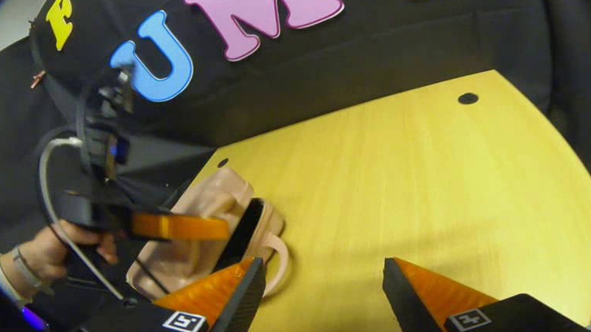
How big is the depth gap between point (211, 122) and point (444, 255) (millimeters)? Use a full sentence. Depth-wise, point (211, 122) exceeds point (444, 255) by 560 millimeters.
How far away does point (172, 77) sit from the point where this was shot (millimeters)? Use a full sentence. The distance between the lens and point (172, 77) is 674 millimeters.
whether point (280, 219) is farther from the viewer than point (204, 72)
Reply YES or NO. NO
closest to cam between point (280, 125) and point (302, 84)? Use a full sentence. Depth-wise, of point (280, 125) and point (302, 84), the nearer is point (302, 84).
